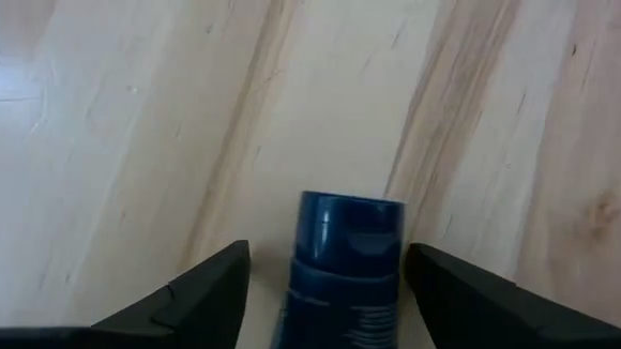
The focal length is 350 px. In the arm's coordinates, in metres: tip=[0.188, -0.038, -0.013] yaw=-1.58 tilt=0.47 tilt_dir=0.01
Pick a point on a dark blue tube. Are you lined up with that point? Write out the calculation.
Dark blue tube: pixel (345, 281)
Spot straight below the gripper: (331, 256)
Error right in the picture ≈ 0.002 m
Error up in the picture ≈ -0.005 m
Picture right, in the arm's axes = (cos(yaw), sin(yaw)) = (cos(-1.58), sin(-1.58)) = (-0.009, -1.000)
Picture up, in the arm's axes = (-sin(yaw), cos(yaw)) = (1.000, -0.009)
Move = error right * picture right + error up * picture up = 0.002 * (-0.009, -1.000) + (-0.005) * (1.000, -0.009) = (-0.005, -0.002) m
New position = tip + move = (0.188, -0.038) + (-0.005, -0.002) = (0.183, -0.040) m
Length of the move = sqrt((-0.005)^2 + (-0.002)^2) = 0.005 m
Lined up (within 0.02 m)? 0.005 < 0.02, so yes
